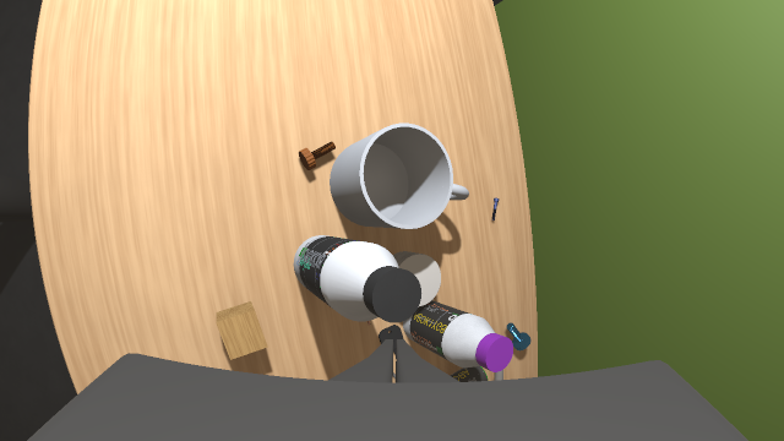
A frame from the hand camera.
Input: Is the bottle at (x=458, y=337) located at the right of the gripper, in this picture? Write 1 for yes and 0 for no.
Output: 1
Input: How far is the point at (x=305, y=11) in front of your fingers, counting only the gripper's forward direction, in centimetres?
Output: 22.1 centimetres
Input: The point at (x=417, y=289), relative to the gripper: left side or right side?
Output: Right
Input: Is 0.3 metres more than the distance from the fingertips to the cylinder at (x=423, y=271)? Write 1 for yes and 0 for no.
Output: 1
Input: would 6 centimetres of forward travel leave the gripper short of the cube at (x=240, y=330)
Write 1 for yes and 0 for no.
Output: 1
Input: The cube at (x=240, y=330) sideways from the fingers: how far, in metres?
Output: Left by 0.122 metres
